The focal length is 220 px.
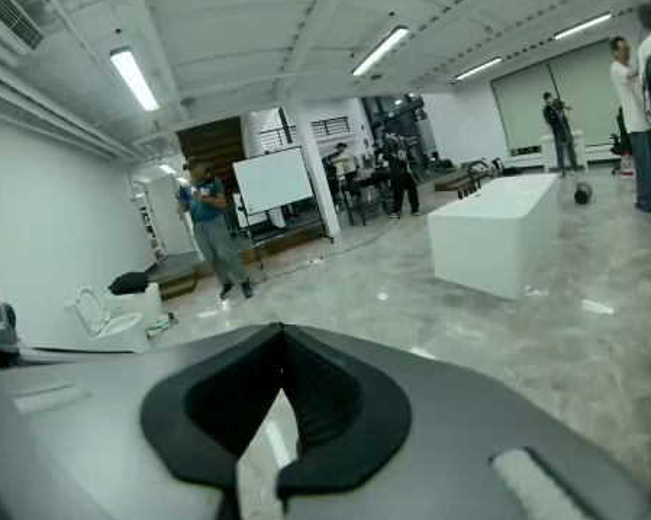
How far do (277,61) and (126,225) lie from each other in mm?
3678

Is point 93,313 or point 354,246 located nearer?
point 93,313

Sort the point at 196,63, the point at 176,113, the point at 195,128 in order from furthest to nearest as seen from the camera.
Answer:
the point at 195,128
the point at 176,113
the point at 196,63

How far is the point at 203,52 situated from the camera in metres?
1.470

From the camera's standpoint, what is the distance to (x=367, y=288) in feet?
6.634

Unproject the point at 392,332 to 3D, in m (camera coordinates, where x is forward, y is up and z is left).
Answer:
(1.440, -0.475, -0.436)

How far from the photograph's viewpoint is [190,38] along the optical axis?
46.48 inches

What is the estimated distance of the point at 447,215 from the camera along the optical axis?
5.053 ft

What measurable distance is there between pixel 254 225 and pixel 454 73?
5658 millimetres

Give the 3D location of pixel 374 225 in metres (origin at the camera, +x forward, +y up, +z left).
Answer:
(3.959, 0.611, -0.902)

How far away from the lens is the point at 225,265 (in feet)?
8.199

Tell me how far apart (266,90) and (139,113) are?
6.894ft

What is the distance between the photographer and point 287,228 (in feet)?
13.192

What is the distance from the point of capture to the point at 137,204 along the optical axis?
3.293m

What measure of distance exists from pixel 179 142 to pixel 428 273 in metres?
4.446

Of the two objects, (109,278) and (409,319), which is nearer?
(409,319)

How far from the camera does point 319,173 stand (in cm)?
370.2

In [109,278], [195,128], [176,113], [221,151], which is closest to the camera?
[109,278]

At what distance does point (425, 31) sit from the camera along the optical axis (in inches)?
80.40

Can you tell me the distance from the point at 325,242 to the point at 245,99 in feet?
9.403

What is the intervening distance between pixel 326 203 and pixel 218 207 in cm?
218.4

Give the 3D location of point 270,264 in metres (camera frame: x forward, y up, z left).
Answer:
(3.317, -0.081, 0.840)

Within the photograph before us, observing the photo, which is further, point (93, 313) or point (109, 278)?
point (109, 278)
